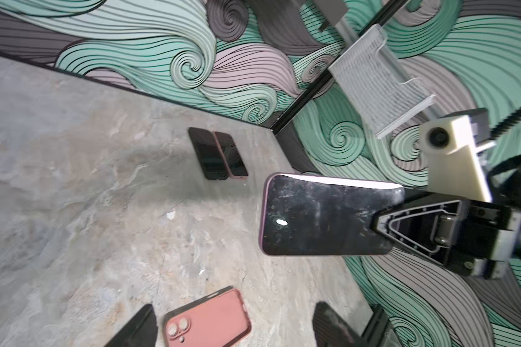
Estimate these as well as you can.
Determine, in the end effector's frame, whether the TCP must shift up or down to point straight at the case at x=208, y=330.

down

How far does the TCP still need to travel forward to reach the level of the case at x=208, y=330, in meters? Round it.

0.15 m

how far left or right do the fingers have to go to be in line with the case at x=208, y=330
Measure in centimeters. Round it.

4 cm left

